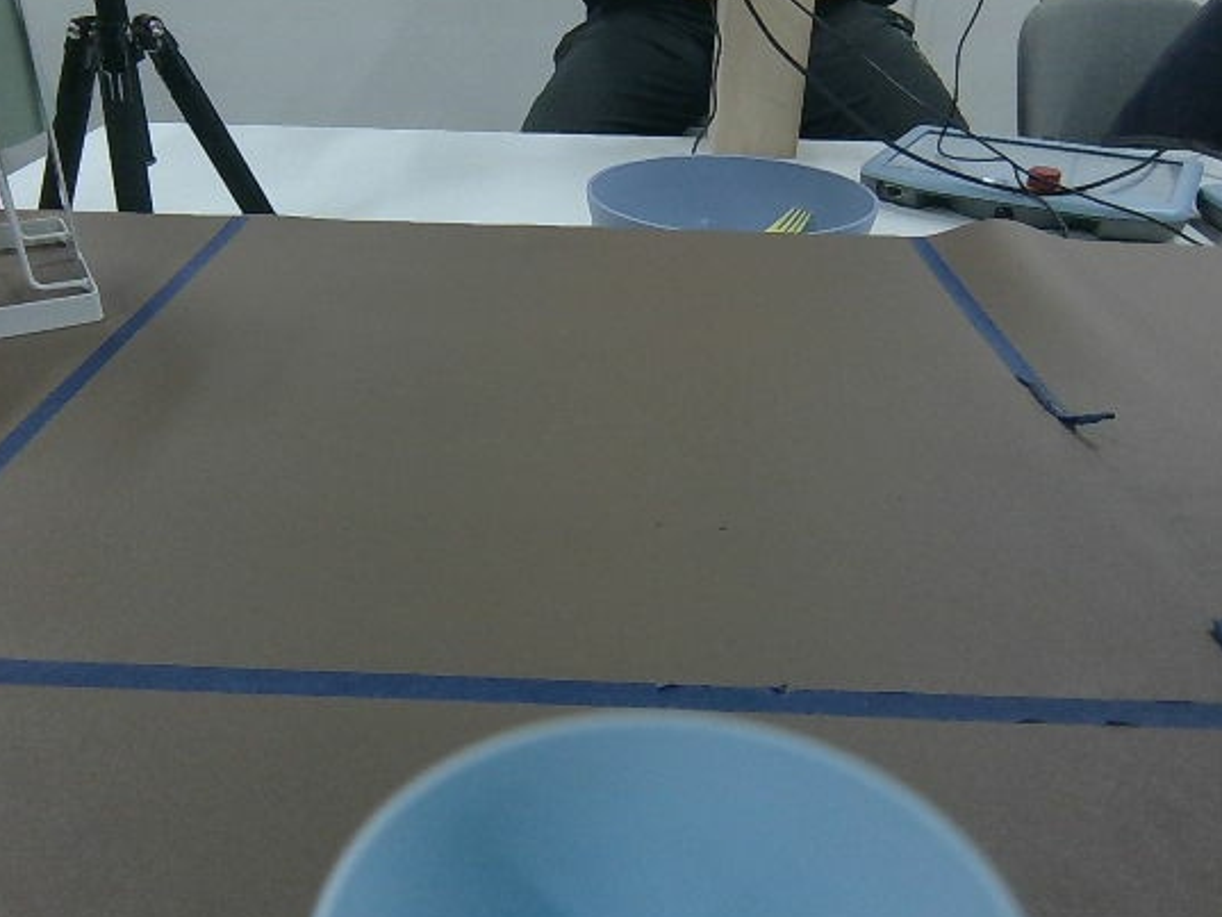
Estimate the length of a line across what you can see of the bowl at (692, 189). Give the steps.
True size ≈ 19.7 cm
Edges: (588, 189), (874, 197)
Size in pixels = √((874 - 588)² + (197 - 189)²) = 286 px
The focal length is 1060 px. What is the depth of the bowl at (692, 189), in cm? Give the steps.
Depth = focal length · true size / size in pixels = 1060 · 19.7 / 286 = 73.0 cm
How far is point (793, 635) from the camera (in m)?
0.308
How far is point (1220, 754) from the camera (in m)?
0.271
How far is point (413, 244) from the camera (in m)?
0.594
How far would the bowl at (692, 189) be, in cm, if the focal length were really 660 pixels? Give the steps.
Depth = focal length · true size / size in pixels = 660 · 19.7 / 286 = 45.5 cm
